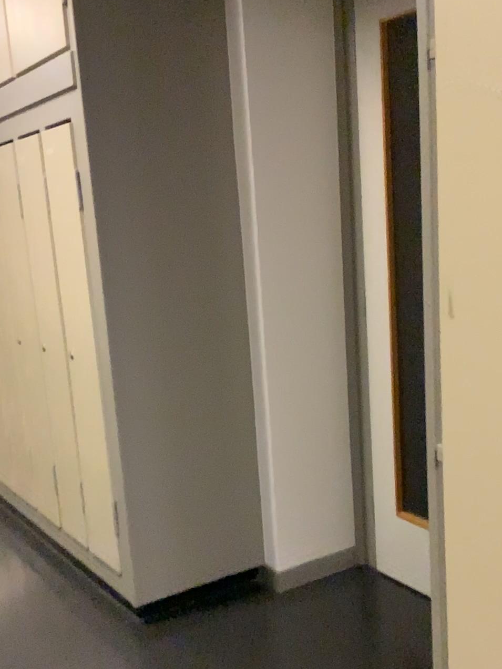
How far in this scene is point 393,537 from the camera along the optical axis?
312cm

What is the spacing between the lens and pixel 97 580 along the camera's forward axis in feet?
11.1

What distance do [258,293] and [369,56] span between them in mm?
894

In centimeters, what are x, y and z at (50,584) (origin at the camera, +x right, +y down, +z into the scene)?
(-81, 101, 340)

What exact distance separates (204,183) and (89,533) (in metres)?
1.43

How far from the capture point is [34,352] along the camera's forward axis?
3567 mm

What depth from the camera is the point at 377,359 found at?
3.13 metres

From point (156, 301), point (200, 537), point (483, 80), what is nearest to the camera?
point (483, 80)

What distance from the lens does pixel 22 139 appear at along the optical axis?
3.34m

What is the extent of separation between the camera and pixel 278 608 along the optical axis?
3.04m

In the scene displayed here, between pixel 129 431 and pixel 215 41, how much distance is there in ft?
4.49

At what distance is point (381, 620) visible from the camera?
2885mm

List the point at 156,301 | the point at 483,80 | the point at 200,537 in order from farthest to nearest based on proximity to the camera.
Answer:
the point at 200,537, the point at 156,301, the point at 483,80

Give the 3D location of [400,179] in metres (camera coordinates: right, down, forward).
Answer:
(0.50, -0.52, 2.83)

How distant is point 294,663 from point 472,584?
53.3 inches

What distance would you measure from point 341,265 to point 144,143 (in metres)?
0.85

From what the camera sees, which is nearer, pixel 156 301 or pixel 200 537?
pixel 156 301

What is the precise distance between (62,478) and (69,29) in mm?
1716

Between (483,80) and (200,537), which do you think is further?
(200,537)

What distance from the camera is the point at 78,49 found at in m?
2.80

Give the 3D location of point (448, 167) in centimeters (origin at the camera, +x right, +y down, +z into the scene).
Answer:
(33, -28, 142)

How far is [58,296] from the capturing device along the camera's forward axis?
3.21 metres
